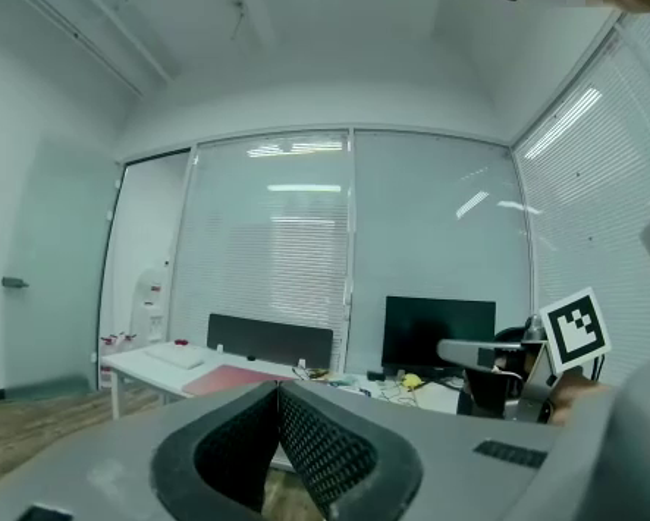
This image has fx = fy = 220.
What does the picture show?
A wide-angle view of an office with glass partitions and blinds, desks holding a dark monitor and clutter, and grey gripper parts in the foreground.
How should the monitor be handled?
Hold it by the frame, not the screen.
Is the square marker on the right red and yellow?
No, it's black and white.
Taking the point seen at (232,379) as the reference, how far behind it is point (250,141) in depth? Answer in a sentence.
The gap is 0.64 metres.
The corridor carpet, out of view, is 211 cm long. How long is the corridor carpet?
The corridor carpet is 211 cm long.
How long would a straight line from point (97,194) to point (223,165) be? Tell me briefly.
approx 1.24 metres
